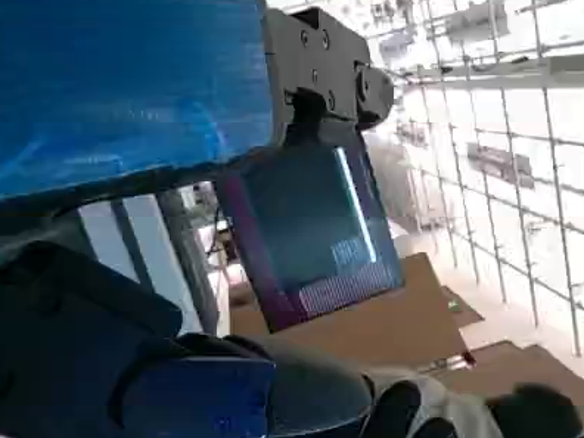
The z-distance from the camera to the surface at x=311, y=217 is 4.5 feet.
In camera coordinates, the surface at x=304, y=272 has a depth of 4.6 feet.
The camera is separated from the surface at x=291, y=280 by 4.7 feet.
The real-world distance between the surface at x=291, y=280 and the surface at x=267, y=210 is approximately 0.6 feet.
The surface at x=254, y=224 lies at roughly 4.5 feet from the camera.
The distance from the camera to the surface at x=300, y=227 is 4.6 feet.
